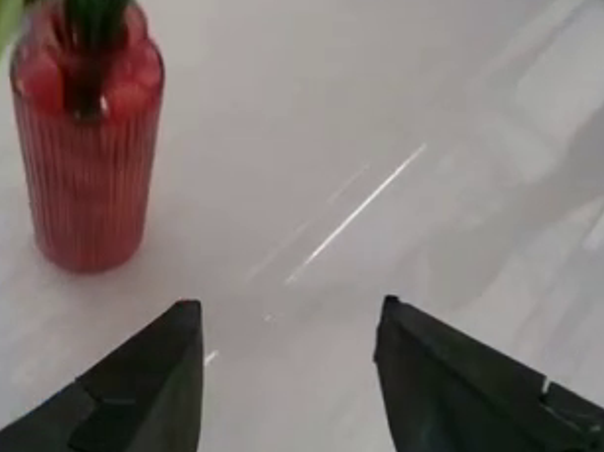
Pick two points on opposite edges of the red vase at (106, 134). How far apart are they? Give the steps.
True span ≈ 4.7 cm
Edge pixels: (20, 134), (156, 134)
Apparent span = 156 - 20 = 136 px
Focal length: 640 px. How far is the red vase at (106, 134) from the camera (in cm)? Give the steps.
Distance = focal length · true span / apparent span = 640 · 4.7 / 136 = 22.1 cm
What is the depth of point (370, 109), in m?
0.38
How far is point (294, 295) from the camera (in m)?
0.31
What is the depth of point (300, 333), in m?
0.30
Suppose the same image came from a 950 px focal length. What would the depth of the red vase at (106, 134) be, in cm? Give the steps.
Distance = focal length · true span / apparent span = 950 · 4.7 / 136 = 32.8 cm
